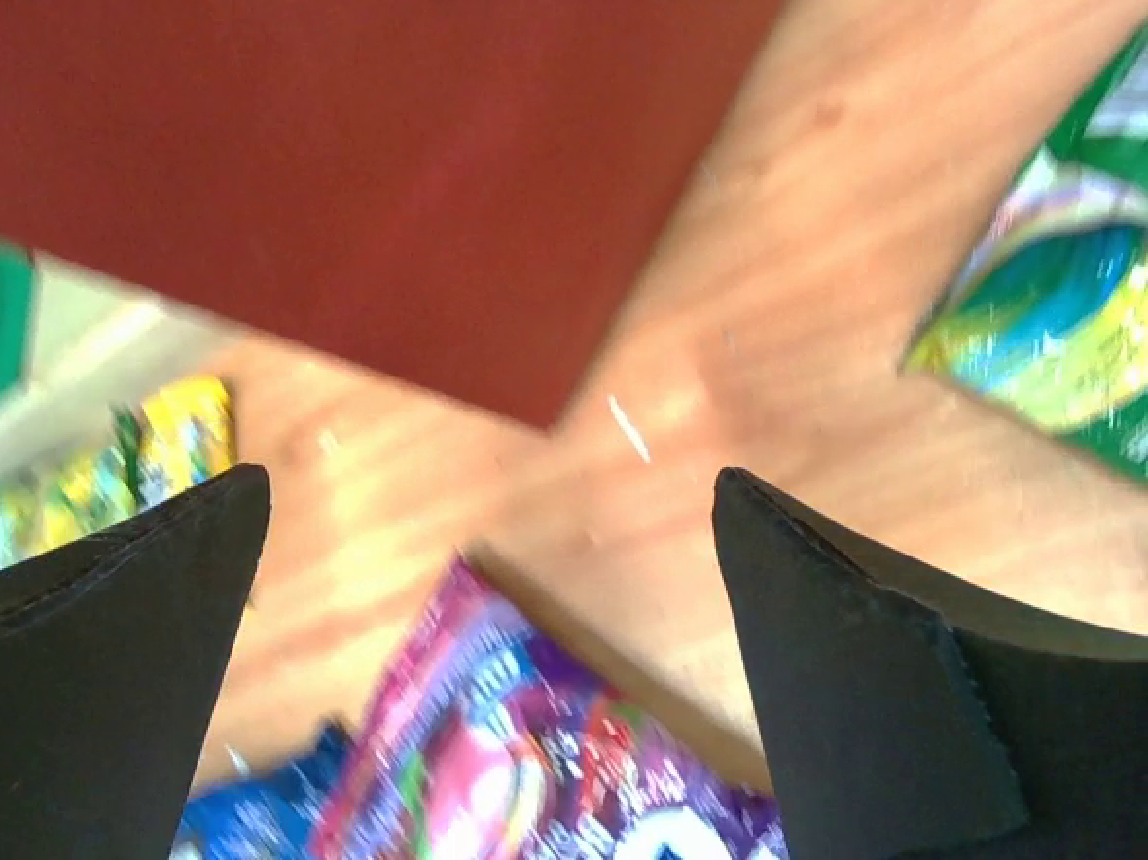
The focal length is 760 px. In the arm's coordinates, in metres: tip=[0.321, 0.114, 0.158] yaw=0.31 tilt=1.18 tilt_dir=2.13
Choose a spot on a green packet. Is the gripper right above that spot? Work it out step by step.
Green packet: pixel (1038, 325)
Where the gripper would land: (709, 526)
Error right in the image ≈ 0.103 m
Error up in the image ≈ 0.047 m
Image right, in the arm's axes = (cos(yaw), sin(yaw)) = (cos(0.31), sin(0.31)) = (0.952, 0.305)
Image up, in the arm's axes = (-sin(yaw), cos(yaw)) = (-0.305, 0.952)
Move = error right × image right + error up × image up = 0.103 × (0.952, 0.305) + 0.047 × (-0.305, 0.952) = (0.084, 0.076) m
Target = tip + move = (0.321, 0.114) + (0.084, 0.076) = (0.405, 0.190) m
Distance to move = √(0.084² + 0.076²) = 0.113 m
Lined up (within 0.02 m)? 0.113 ≥ 0.02, so no
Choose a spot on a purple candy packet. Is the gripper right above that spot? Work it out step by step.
Purple candy packet: pixel (497, 752)
Where the gripper would land: (709, 526)
Error right in the image ≈ -0.073 m
Error up in the image ≈ -0.077 m
Image right, in the arm's axes = (cos(yaw), sin(yaw)) = (cos(0.31), sin(0.31)) = (0.952, 0.305)
Image up, in the arm's axes = (-sin(yaw), cos(yaw)) = (-0.305, 0.952)
Move = error right × image right + error up × image up = -0.073 × (0.952, 0.305) + (-0.077) × (-0.305, 0.952) = (-0.046, -0.096) m
Target = tip + move = (0.321, 0.114) + (-0.046, -0.096) = (0.275, 0.018) m
Distance to move = √((-0.046)² + (-0.096)²) = 0.106 m
Lined up (within 0.02 m)? 0.106 ≥ 0.02, so no
